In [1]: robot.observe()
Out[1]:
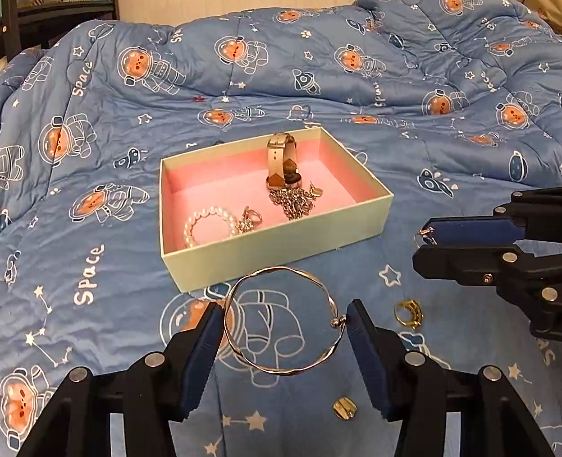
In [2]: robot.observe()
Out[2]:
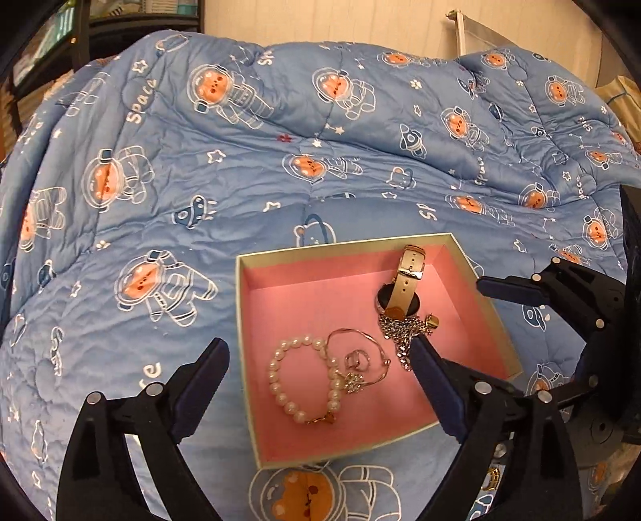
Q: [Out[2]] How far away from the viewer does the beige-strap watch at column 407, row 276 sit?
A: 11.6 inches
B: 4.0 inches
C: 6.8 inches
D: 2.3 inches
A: C
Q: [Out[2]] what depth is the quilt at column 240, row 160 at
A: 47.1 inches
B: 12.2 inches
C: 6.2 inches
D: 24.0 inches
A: B
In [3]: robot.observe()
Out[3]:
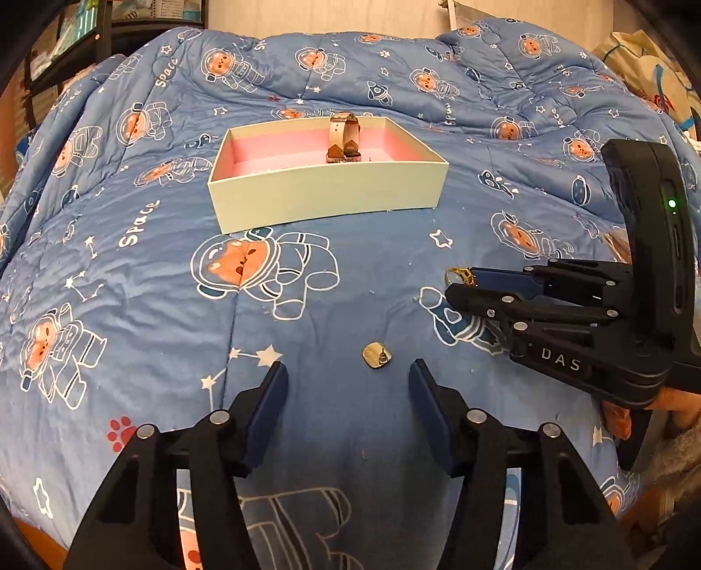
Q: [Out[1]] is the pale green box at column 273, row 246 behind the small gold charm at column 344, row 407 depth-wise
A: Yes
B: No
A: A
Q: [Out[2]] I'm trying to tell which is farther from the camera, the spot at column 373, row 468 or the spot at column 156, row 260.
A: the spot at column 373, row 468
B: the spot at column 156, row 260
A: B
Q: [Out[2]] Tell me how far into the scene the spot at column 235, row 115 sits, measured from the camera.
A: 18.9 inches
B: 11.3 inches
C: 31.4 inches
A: B
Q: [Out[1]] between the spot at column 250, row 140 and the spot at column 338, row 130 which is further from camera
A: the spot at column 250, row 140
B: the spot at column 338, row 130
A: B
